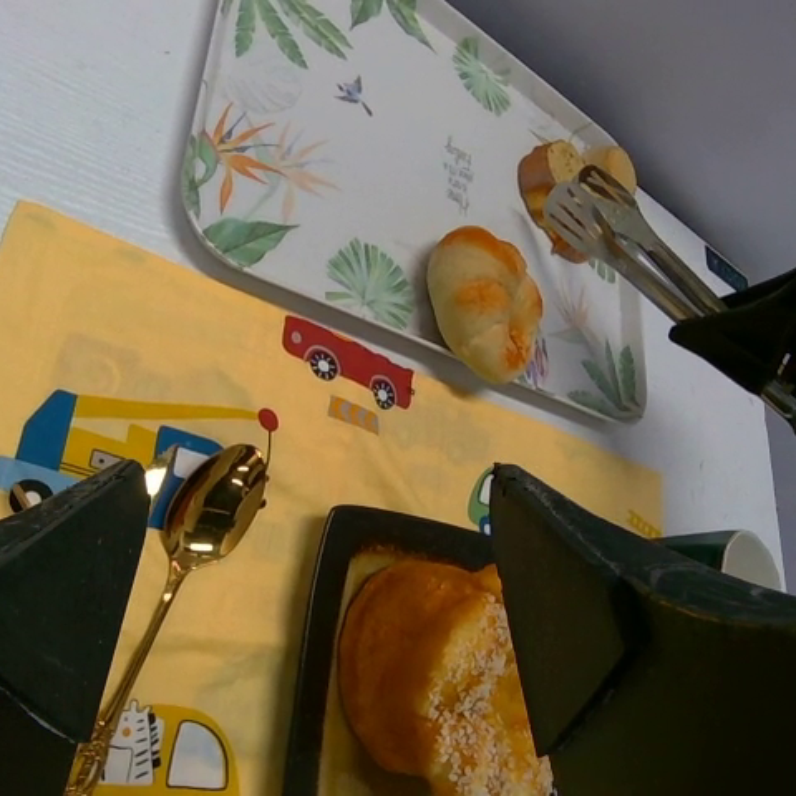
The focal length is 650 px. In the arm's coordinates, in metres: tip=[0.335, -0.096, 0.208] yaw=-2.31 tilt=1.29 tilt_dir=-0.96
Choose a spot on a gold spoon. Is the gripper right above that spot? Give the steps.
Gold spoon: pixel (211, 506)
Where the gripper would land: (76, 548)
Error right in the picture ≈ 0.050 m
Error up in the picture ≈ 0.020 m
Picture right, in the arm's axes = (cos(yaw), sin(yaw)) = (cos(-2.31), sin(-2.31)) = (-0.674, -0.739)
Picture up, in the arm's axes = (-sin(yaw), cos(yaw)) = (0.739, -0.674)
Move = error right × picture right + error up × picture up = 0.050 × (-0.674, -0.739) + 0.020 × (0.739, -0.674) = (-0.019, -0.050) m
New position = tip + move = (0.335, -0.096) + (-0.019, -0.050) = (0.316, -0.146) m
Length of the move = √((-0.019)² + (-0.050)²) = 0.053 m
Lined up (within 0.02 m)? 0.053 ≥ 0.02, so no
